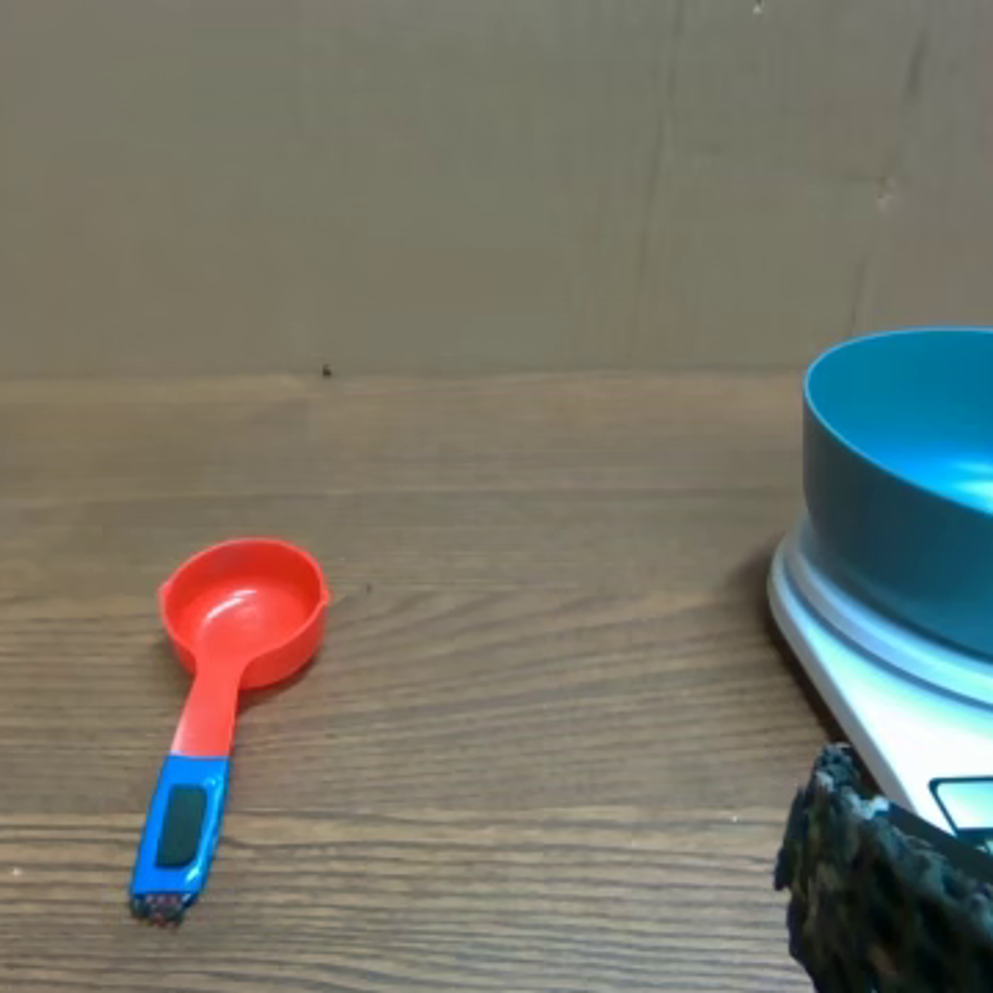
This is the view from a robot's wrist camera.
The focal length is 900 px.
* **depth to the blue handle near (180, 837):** 273 mm
